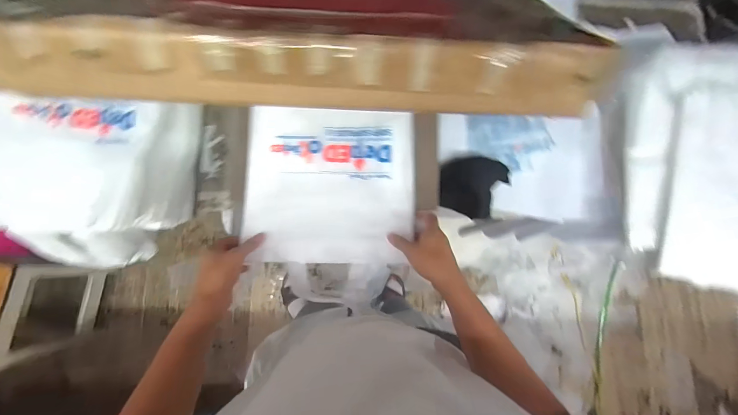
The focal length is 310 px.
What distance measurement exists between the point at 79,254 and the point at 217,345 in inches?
32.64

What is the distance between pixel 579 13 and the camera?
2.443 feet

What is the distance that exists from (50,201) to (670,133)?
117.3 cm

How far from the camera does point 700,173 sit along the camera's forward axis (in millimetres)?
687

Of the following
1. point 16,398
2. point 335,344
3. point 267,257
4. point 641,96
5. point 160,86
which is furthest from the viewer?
point 16,398

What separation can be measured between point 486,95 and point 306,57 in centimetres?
11.2

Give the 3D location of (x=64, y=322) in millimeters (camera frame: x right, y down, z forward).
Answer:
(-1300, 491, 1326)

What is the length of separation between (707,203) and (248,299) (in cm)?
148.2

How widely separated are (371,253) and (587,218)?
48.9cm

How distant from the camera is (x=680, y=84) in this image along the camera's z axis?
24.63 inches

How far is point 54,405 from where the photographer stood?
45.81 inches

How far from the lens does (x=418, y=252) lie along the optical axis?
472 millimetres

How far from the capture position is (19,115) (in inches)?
20.85

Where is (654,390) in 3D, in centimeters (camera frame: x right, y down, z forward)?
(123.8, 79.3, 134.6)

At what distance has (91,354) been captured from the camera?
1.24m

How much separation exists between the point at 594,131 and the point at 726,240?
379 mm

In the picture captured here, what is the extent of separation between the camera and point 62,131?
1.794 ft

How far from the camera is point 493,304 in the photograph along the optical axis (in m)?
1.34

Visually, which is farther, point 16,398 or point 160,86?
point 16,398

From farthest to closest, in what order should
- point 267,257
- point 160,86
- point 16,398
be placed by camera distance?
point 16,398, point 267,257, point 160,86

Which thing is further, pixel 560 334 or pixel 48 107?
pixel 560 334

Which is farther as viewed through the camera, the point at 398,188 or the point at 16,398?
the point at 16,398

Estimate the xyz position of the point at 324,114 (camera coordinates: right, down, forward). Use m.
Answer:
(-0.081, -0.168, 0.561)
